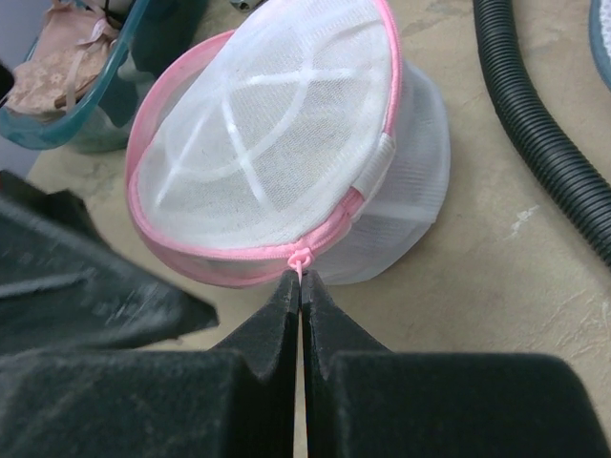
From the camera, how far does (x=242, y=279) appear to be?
177mm

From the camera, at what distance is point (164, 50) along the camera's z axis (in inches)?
19.19

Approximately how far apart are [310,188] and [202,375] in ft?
0.444

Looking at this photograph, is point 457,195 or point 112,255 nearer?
point 112,255

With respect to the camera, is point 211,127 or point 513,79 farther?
point 513,79

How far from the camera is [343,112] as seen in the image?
0.548 feet

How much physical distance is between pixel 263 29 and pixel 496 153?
0.163 metres

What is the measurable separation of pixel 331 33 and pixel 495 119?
0.148 m

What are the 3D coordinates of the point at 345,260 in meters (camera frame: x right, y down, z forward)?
(0.021, 0.016, 0.216)

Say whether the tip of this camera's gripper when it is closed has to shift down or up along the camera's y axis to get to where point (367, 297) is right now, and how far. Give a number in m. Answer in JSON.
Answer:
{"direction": "down", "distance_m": 0.027}

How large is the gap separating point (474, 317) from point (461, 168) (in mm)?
98

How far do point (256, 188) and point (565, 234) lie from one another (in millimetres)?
173

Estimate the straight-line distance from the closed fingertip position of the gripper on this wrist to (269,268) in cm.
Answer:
2.3

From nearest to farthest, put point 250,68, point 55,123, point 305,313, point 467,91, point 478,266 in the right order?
point 305,313 < point 250,68 < point 478,266 < point 467,91 < point 55,123

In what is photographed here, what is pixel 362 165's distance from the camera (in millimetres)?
159

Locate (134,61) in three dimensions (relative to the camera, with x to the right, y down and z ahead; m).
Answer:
(-0.186, -0.182, 0.450)

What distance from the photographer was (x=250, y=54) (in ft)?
0.642

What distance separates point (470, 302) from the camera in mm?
238

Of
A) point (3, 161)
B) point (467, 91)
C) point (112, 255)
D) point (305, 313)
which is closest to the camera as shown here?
point (305, 313)

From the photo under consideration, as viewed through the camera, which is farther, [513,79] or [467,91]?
[467,91]

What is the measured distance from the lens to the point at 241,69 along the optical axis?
19.5 centimetres

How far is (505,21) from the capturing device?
27.2cm

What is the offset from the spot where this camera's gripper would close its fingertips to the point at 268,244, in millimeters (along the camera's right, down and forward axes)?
(-13, -11, 16)

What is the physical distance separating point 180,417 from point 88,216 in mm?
254

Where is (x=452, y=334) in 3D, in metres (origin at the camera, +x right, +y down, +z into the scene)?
(0.084, 0.061, 0.237)

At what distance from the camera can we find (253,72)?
0.190 metres

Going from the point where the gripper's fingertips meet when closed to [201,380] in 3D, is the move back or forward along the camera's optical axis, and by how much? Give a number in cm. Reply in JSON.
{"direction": "back", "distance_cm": 11.7}
